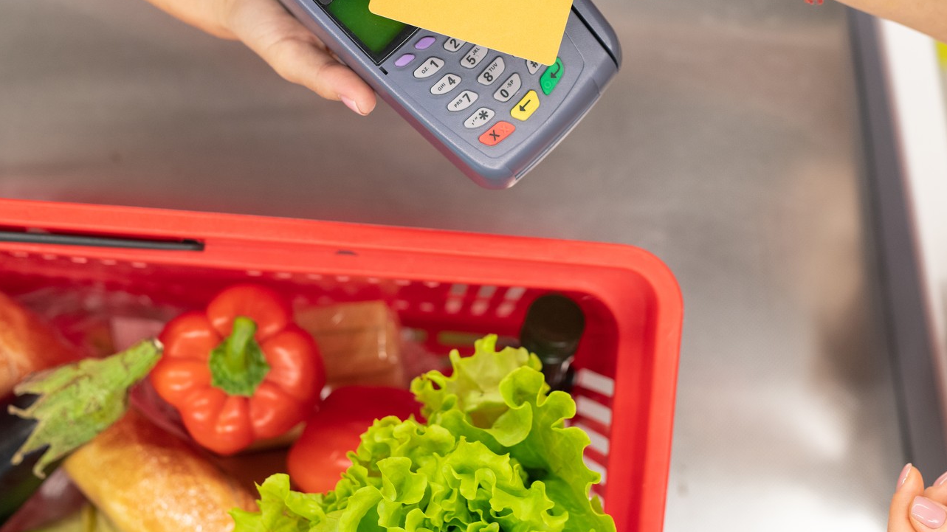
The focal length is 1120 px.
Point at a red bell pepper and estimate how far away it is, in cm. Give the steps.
Location: (240, 370)
Edges: (157, 394), (317, 347)
Size in the image = sqrt((317 - 157)**2 + (394 - 347)**2) = 167 px
Physical size ~ 8.9 cm
Depth = focal length * physical size / size in the image = 1120 * 8.9 / 167 = 59.7 cm
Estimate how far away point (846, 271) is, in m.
0.676
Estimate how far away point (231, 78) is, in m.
0.695
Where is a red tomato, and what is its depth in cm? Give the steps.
Location: (342, 432)
Edges: (291, 479), (393, 387)
Size in the image = sqrt((393 - 291)**2 + (479 - 387)**2) = 137 px
Physical size ~ 7.0 cm
Depth = focal length * physical size / size in the image = 1120 * 7.0 / 137 = 57.2 cm
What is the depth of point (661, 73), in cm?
69.7
